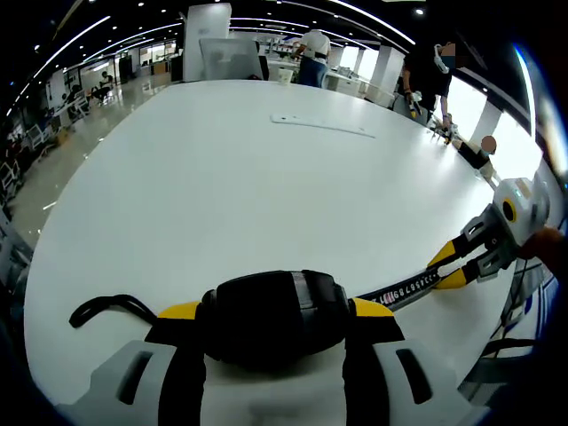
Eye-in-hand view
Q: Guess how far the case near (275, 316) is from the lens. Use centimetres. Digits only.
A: 7.0
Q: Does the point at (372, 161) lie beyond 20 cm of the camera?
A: yep
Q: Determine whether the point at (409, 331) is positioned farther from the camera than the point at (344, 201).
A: nope
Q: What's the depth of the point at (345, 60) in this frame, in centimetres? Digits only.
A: 376.3
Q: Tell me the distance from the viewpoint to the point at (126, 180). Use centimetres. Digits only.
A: 22.4
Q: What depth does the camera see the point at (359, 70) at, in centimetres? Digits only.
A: 398.0
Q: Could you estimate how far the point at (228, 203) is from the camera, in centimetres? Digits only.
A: 22.2
